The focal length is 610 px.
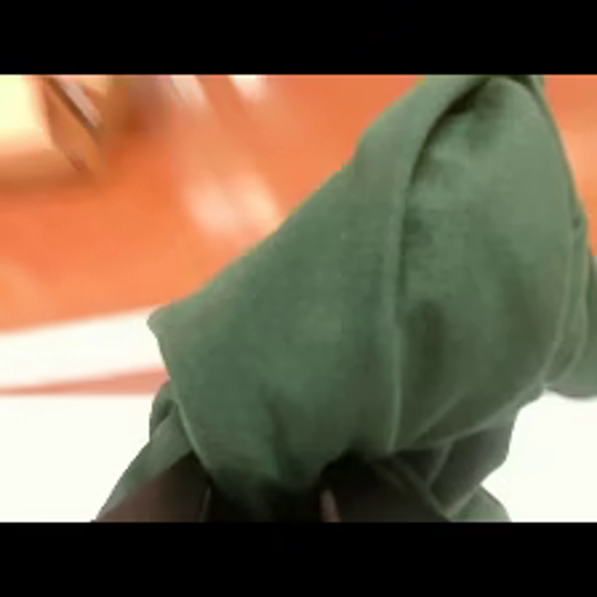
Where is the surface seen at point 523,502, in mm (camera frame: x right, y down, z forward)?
(232, 150, 539)

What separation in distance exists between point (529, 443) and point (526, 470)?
26mm

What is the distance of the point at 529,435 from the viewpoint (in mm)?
567

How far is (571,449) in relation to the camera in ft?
1.809

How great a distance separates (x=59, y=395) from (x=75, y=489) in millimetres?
129

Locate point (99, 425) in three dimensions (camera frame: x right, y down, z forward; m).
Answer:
(-0.186, 0.109, 0.713)

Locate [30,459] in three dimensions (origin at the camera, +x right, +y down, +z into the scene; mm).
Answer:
(-267, 150, 716)

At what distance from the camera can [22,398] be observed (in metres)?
0.768

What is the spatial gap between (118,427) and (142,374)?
70mm

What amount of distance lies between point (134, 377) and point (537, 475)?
0.446 m

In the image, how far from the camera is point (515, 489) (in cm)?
54.6

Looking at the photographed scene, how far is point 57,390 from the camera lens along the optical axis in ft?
2.487

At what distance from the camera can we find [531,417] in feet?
1.885

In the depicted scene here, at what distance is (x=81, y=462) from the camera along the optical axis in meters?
0.693

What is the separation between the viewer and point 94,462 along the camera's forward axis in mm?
688

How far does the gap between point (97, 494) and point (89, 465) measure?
0.038 meters

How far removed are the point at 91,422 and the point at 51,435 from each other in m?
0.052

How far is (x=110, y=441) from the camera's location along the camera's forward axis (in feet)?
2.287
